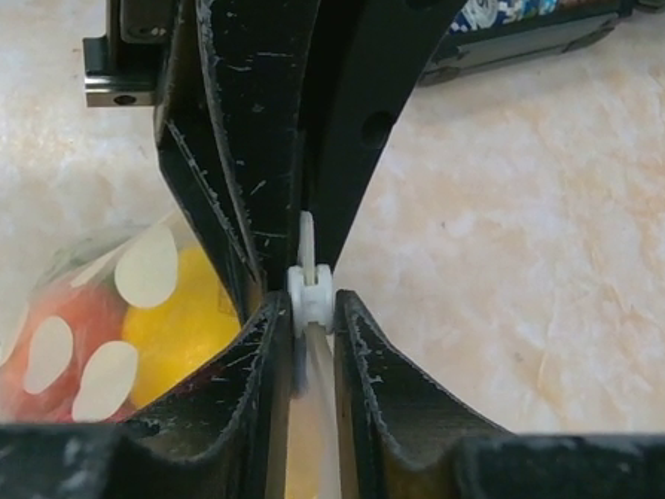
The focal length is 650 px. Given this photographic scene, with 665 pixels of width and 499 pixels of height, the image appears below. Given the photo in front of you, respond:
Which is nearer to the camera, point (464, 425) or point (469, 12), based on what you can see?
point (464, 425)

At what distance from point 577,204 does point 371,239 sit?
0.175m

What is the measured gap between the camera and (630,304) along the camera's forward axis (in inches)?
18.69

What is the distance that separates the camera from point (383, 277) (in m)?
0.415

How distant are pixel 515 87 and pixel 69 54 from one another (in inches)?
12.72

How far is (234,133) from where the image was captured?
0.127m

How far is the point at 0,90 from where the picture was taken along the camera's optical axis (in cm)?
36.7

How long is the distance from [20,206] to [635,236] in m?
0.432

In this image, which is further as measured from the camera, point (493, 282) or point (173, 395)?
point (493, 282)

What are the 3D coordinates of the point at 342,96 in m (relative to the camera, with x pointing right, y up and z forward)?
(0.002, 0.031, 0.129)

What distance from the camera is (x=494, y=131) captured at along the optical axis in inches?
18.79

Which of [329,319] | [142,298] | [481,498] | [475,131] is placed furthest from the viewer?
[475,131]

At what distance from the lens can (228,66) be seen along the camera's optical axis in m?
0.115

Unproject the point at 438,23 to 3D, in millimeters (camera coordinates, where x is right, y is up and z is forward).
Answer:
(20, 43, 119)

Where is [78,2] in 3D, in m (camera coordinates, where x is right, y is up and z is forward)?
(-0.160, 0.156, 0.397)

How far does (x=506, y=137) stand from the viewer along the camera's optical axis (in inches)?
18.91

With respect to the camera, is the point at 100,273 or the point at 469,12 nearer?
the point at 100,273

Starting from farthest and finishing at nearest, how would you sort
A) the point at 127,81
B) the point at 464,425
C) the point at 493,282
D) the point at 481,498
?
the point at 493,282, the point at 127,81, the point at 464,425, the point at 481,498

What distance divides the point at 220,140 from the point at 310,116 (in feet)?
0.067

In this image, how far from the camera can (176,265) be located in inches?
8.86

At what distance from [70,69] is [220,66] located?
31.2 cm

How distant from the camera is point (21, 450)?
0.110 feet

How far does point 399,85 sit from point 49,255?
0.920ft
